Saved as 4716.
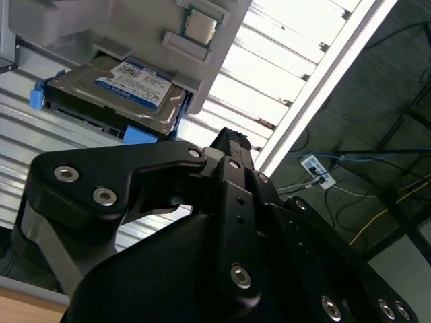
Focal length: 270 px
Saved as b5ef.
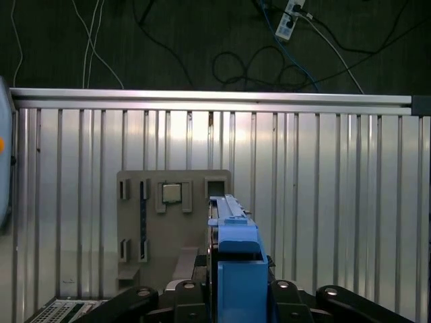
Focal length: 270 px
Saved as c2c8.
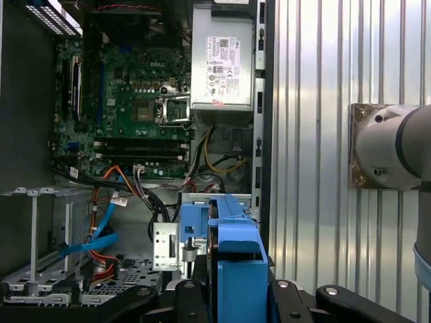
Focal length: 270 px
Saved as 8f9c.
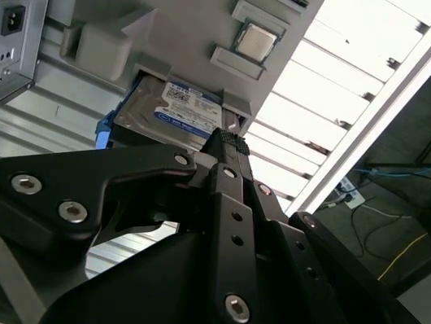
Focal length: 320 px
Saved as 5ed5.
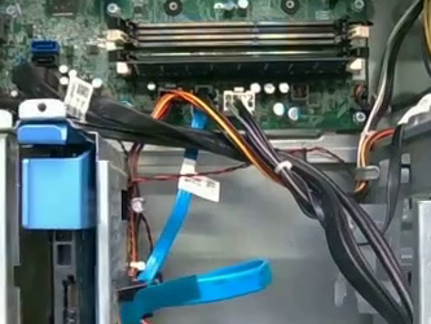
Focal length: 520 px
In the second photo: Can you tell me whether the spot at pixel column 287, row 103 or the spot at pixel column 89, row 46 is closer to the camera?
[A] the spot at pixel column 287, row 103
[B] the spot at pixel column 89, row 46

[A] the spot at pixel column 287, row 103

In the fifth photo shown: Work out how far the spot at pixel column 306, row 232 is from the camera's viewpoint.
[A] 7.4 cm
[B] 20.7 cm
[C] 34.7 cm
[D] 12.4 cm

[C] 34.7 cm

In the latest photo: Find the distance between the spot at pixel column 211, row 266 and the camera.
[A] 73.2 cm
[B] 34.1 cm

[B] 34.1 cm

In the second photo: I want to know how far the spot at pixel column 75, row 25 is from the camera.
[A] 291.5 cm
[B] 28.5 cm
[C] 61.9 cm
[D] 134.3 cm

[D] 134.3 cm

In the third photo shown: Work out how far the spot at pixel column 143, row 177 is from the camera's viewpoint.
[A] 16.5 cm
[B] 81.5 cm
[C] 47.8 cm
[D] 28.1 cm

[C] 47.8 cm

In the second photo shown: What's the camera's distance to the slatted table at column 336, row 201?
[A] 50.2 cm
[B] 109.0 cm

[A] 50.2 cm

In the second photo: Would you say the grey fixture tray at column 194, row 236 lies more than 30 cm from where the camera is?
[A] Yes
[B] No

[A] Yes

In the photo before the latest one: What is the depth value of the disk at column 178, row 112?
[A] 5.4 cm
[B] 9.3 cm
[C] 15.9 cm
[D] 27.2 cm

[D] 27.2 cm

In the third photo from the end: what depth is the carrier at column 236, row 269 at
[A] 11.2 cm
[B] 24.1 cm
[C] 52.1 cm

[A] 11.2 cm

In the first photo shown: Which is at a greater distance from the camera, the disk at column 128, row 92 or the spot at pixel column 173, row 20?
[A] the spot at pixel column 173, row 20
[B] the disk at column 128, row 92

[A] the spot at pixel column 173, row 20

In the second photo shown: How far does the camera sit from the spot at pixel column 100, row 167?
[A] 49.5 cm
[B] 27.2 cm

[A] 49.5 cm

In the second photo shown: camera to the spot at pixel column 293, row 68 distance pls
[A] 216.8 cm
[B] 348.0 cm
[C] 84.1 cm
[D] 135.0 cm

[D] 135.0 cm

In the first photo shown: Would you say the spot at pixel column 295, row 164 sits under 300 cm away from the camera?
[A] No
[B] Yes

[B] Yes

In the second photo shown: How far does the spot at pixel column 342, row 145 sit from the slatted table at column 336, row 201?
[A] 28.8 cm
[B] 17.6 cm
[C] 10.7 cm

[C] 10.7 cm

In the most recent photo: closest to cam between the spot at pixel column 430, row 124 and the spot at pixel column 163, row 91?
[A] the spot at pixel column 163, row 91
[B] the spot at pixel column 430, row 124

[B] the spot at pixel column 430, row 124

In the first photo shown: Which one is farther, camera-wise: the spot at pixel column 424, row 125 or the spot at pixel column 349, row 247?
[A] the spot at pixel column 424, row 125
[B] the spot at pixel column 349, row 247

[A] the spot at pixel column 424, row 125

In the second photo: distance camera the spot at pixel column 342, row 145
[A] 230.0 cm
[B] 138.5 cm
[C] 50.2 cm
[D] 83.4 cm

[C] 50.2 cm

